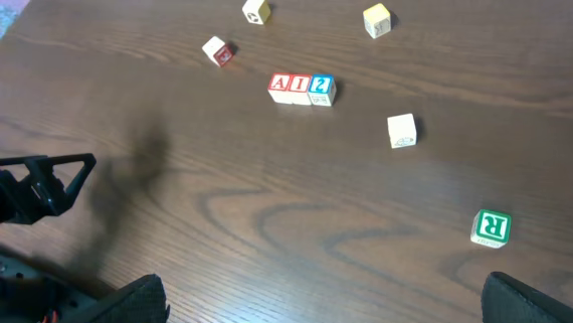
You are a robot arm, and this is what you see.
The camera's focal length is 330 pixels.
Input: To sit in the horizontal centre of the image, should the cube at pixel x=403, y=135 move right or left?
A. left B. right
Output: A
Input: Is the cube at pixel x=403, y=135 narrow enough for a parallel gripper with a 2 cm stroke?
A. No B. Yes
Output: A
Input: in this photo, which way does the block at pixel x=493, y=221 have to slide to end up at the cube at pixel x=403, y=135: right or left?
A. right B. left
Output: B
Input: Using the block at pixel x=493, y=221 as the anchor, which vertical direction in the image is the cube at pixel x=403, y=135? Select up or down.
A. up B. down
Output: A
